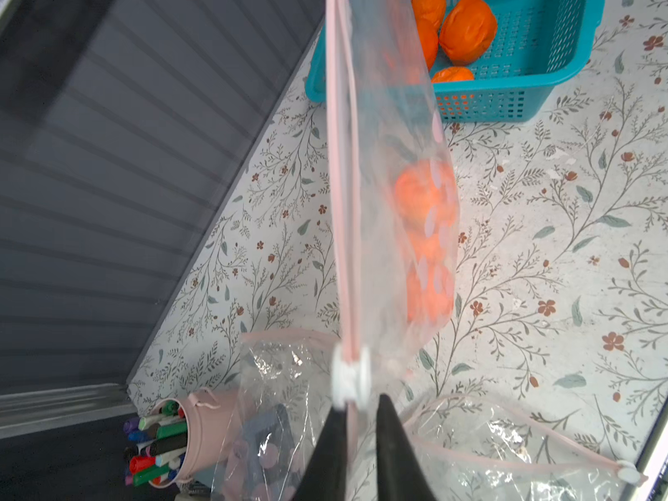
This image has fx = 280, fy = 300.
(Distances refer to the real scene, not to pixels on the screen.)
The vector from the spot at pixel (x=498, y=127) to the spot at pixel (x=488, y=388) has a length of 32 centimetres.
Given the spot at pixel (x=183, y=195) and the spot at pixel (x=488, y=388), the farther one from the lens is the spot at pixel (x=183, y=195).
The camera sees the spot at pixel (x=621, y=164) at a depth of 29 centimetres.
The camera's distance to the spot at pixel (x=498, y=127) is greater than its distance to the spot at pixel (x=637, y=202) by 10 centimetres.
